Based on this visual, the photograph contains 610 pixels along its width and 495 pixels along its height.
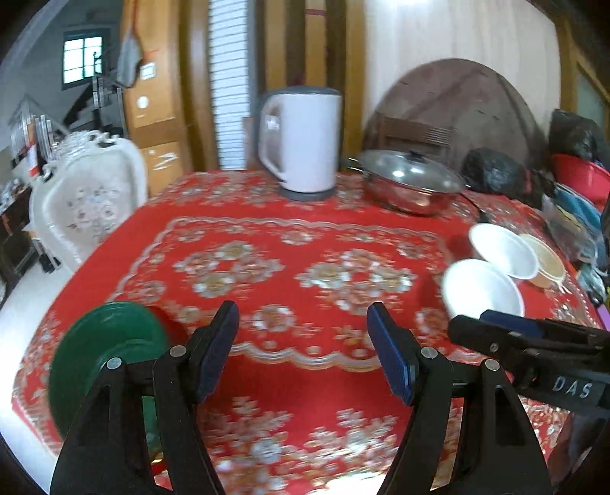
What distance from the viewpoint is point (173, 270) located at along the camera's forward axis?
0.334m

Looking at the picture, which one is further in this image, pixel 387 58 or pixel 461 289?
pixel 387 58

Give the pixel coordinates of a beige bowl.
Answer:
(546,265)

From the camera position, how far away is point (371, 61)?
2.594 feet

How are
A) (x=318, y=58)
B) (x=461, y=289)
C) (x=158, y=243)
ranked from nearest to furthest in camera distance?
1. (x=461, y=289)
2. (x=158, y=243)
3. (x=318, y=58)

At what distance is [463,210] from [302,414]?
1.918 feet

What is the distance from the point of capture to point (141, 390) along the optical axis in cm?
5.9

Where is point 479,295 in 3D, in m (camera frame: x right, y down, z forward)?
(0.253, 0.066, 0.262)

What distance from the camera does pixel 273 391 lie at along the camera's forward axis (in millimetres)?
201

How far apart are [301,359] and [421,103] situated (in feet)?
3.804

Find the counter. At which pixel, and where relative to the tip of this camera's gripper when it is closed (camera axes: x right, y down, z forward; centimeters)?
(305, 366), offset (0.4, 8.7, 9.4)

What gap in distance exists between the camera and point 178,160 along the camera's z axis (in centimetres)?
97.9

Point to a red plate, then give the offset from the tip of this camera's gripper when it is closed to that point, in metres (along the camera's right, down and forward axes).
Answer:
[174,330], offset (-0.159, 0.066, 0.119)

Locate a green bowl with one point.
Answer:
(103, 350)

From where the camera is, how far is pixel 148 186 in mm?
1064

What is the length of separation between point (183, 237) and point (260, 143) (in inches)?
9.06

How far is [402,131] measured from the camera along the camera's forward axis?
845 millimetres

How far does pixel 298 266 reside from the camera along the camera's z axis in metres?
0.345

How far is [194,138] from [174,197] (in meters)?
0.597

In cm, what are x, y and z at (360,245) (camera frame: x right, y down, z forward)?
(9.6, -0.6, 38.3)

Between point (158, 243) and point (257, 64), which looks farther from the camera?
point (257, 64)
